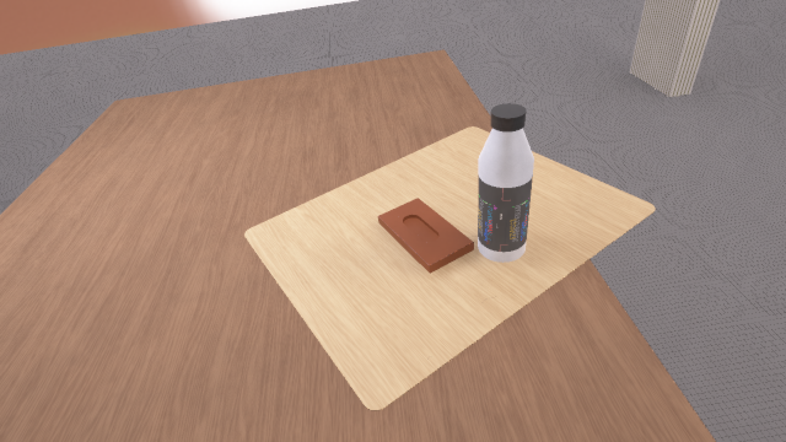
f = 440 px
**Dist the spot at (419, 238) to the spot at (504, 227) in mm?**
99

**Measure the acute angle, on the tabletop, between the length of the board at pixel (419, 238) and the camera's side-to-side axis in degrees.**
59

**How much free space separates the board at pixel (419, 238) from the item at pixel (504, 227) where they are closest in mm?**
5

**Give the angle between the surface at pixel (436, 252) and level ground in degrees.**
1

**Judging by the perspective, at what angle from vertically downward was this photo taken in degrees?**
52

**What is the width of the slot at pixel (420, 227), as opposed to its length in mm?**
22

